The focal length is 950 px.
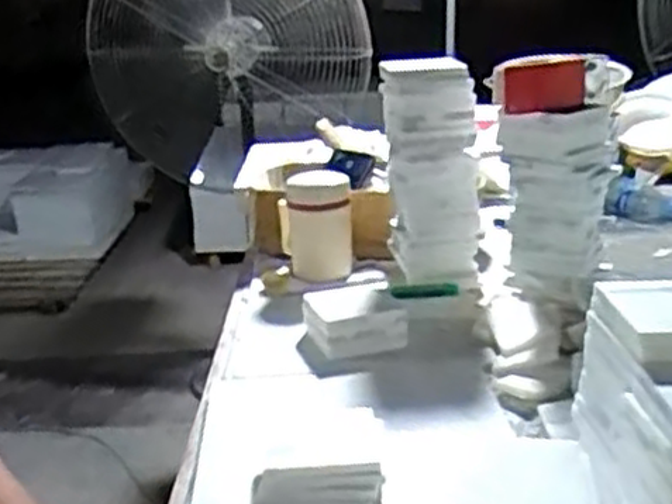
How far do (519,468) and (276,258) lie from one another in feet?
1.96

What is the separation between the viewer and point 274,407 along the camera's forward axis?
1.03 metres

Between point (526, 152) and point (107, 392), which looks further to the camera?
point (107, 392)

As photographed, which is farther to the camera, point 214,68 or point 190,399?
point 190,399

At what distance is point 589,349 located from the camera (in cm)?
70.9

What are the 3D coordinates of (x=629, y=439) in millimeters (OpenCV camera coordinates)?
(196, 126, 630)

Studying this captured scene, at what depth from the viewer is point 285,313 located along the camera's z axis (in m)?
1.24

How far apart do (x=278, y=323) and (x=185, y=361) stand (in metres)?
1.71

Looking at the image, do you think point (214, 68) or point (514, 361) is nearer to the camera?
point (514, 361)

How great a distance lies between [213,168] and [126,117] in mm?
274

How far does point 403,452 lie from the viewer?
927mm

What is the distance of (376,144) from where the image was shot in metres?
1.87

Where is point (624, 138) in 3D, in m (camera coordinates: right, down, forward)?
(0.531, -0.209, 1.736)

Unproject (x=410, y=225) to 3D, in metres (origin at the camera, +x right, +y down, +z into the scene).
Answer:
(0.099, -0.035, 1.257)

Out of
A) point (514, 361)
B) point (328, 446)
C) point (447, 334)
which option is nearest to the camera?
point (328, 446)

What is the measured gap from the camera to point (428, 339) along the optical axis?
1.16 metres

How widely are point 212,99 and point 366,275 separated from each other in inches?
43.77

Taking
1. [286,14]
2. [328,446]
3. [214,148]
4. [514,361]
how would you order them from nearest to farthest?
[328,446] → [514,361] → [286,14] → [214,148]

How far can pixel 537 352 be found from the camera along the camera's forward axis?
105.3 cm

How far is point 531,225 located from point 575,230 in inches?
2.09

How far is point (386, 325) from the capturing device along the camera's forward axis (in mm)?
1109

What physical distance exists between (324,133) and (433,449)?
107.8cm

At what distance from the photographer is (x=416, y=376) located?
1050 mm
